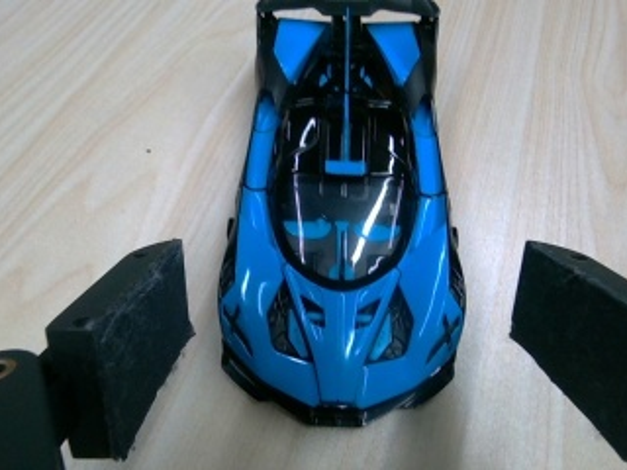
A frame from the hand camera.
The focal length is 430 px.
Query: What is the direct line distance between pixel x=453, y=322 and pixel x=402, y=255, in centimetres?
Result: It comes to 2.2 centimetres.
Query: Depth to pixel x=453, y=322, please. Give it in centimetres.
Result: Somewhere near 11.3 centimetres.
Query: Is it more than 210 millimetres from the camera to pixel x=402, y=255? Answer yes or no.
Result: no
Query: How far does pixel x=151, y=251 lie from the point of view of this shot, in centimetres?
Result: 9.0 centimetres.
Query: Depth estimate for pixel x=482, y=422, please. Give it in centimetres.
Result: Around 12.0 centimetres.
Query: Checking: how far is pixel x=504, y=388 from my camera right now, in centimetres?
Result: Somewhere near 12.5 centimetres.
